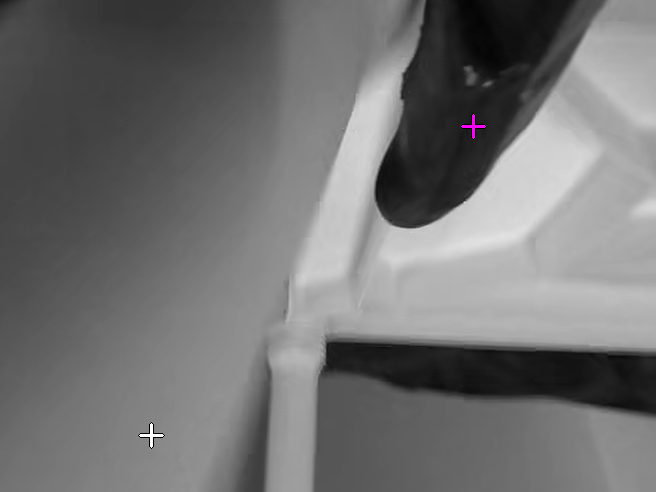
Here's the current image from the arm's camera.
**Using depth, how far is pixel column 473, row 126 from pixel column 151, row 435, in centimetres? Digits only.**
8.5

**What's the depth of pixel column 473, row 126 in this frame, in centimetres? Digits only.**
6.4

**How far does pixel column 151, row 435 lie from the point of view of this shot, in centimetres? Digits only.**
9.3

